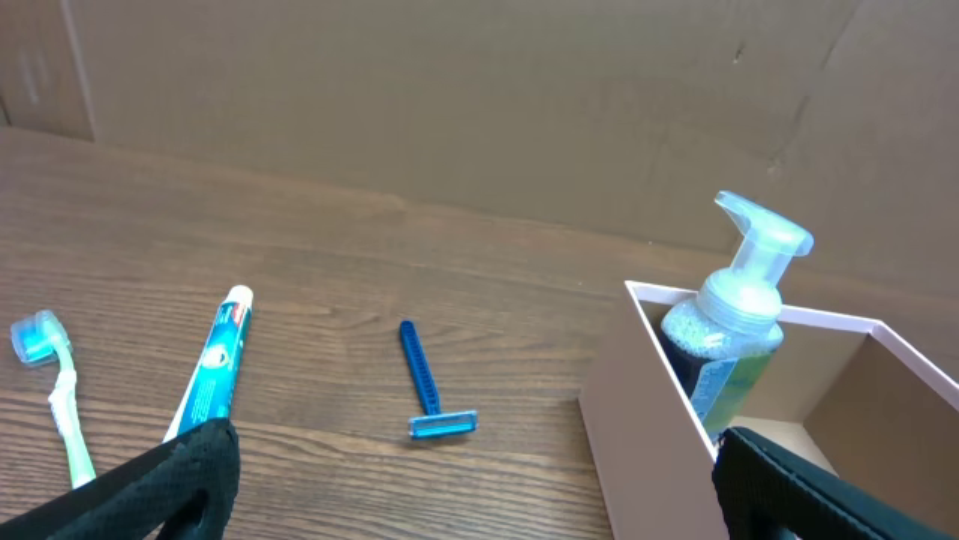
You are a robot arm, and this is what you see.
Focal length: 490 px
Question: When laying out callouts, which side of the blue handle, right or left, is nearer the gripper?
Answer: Right

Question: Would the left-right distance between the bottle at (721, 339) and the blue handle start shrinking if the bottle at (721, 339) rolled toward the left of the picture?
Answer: Yes

